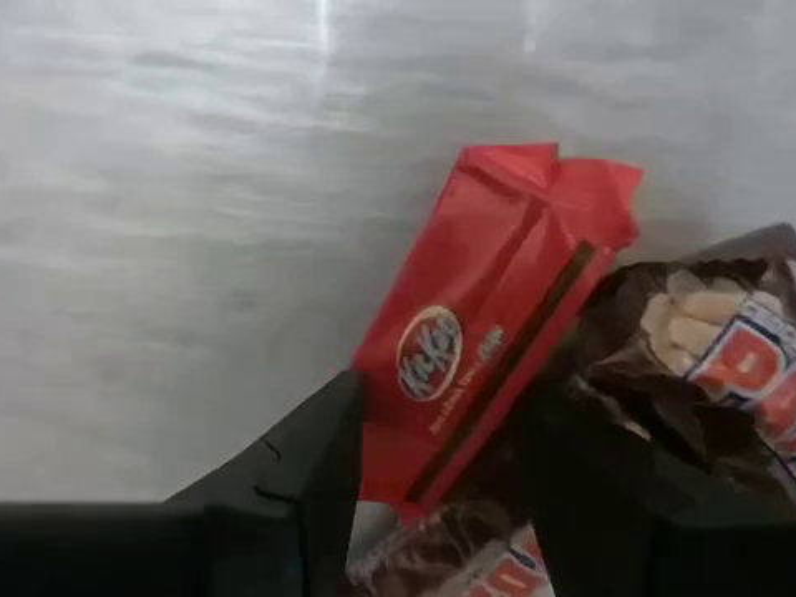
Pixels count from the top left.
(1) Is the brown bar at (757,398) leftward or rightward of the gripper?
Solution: right
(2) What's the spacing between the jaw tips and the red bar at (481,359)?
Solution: about 0.015 meters
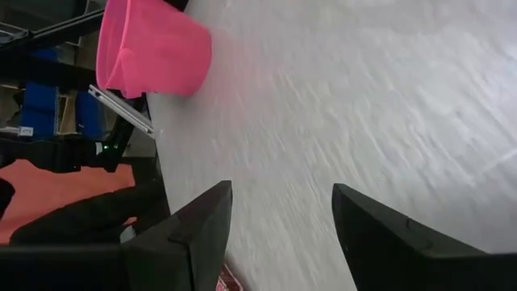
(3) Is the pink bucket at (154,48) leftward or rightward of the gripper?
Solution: left
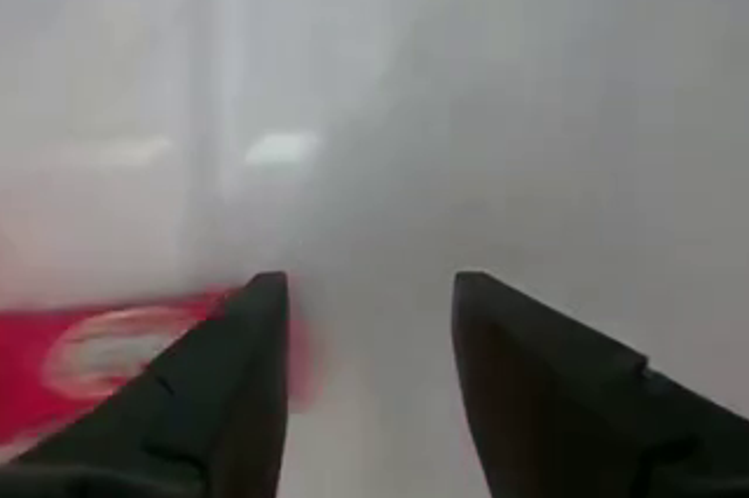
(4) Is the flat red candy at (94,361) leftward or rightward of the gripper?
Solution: left
